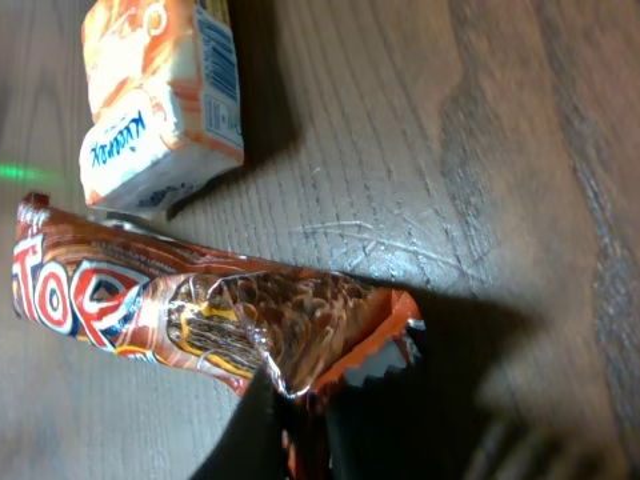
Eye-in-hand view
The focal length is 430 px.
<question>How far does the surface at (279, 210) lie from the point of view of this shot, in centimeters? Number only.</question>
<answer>11.8</answer>
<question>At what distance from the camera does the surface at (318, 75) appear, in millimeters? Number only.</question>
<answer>115</answer>
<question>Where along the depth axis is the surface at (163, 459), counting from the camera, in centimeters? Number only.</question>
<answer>13.9</answer>
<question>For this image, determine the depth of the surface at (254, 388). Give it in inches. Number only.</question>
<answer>3.1</answer>
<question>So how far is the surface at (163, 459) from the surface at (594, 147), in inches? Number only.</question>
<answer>5.8</answer>
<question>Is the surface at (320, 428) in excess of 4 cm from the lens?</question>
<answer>Yep.</answer>
